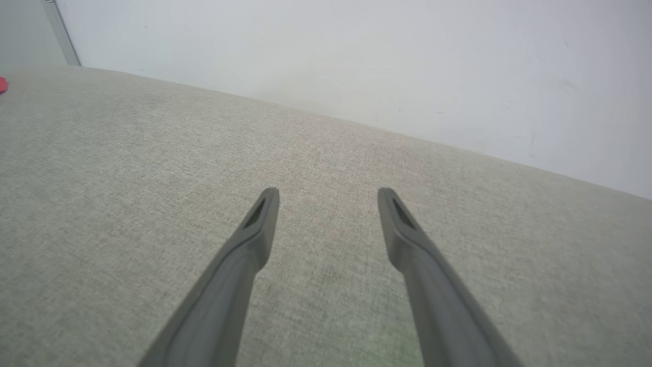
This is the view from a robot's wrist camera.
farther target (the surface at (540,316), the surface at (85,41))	the surface at (85,41)
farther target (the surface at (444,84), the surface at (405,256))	the surface at (444,84)
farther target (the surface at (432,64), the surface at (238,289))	the surface at (432,64)
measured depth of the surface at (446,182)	8.3 inches
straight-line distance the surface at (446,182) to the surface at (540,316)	4.4 inches
